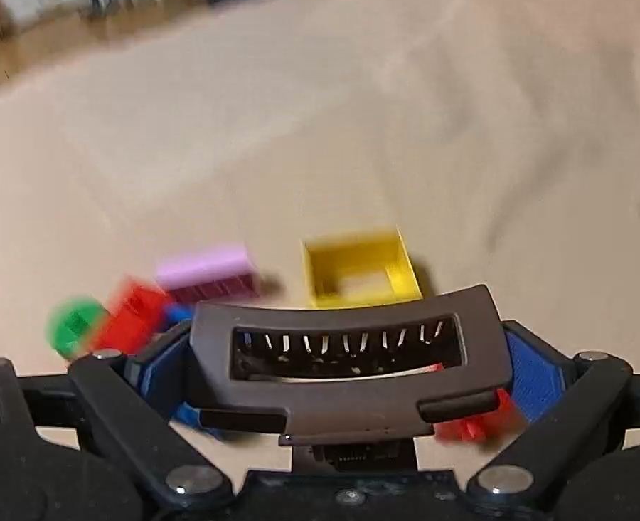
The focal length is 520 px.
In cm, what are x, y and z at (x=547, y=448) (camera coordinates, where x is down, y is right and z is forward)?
(2.5, 2.9, 6.2)

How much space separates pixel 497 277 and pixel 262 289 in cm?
16.2

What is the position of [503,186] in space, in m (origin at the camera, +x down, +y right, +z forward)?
(-0.059, 0.150, 0.413)

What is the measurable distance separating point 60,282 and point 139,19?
222.9 cm

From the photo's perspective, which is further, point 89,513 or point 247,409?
point 247,409

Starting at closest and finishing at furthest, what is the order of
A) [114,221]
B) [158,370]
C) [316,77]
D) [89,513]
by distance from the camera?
[89,513]
[158,370]
[114,221]
[316,77]

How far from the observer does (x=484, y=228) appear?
383 millimetres

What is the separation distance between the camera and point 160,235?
0.424 metres

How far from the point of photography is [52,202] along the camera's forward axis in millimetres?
492

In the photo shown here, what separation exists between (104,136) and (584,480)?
24.69 inches

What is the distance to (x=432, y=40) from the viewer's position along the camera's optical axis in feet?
1.923

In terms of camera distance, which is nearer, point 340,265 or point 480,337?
point 480,337

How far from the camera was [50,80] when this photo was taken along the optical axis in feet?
2.501

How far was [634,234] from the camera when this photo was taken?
1.213 ft

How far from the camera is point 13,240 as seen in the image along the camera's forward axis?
1.489 ft

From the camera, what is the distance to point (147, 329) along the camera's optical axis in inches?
12.10

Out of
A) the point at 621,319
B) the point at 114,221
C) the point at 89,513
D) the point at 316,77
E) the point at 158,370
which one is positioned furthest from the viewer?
the point at 316,77

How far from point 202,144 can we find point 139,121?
0.432ft

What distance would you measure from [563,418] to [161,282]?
30.7cm

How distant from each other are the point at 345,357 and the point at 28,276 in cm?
39.6

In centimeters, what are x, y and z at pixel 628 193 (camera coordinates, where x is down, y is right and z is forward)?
(-5.2, 26.8, 40.5)

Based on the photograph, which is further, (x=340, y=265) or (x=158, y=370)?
(x=340, y=265)

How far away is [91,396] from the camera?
0.247 feet
